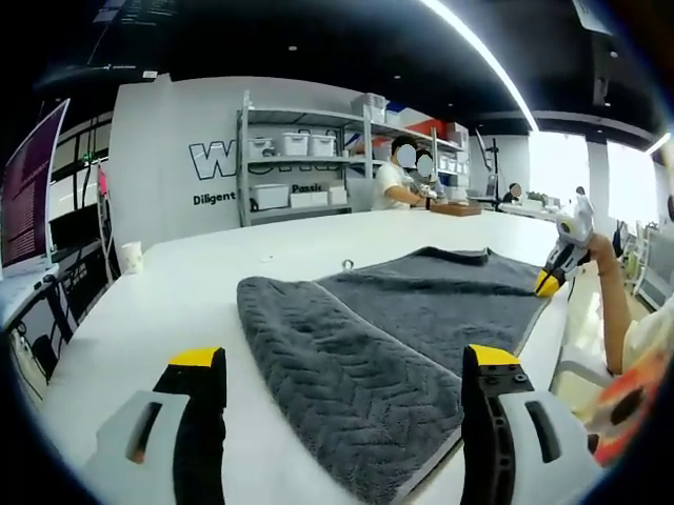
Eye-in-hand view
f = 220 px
Tell me the distance from the viewpoint to the spot at (163, 206). -> Roughly 191.4 cm
Guess how far the spot at (187, 293) is from the lens. -> Roughly 34.4 cm
how far away is the spot at (414, 142) from the camera in this shot -> Roughly 169.0 cm
Can you estimate how far the spot at (225, 304) is from the spot at (414, 142)? -> Roughly 190.2 cm
From the viewpoint of this shot, is the spot at (275, 206) under 200 cm away? -> No
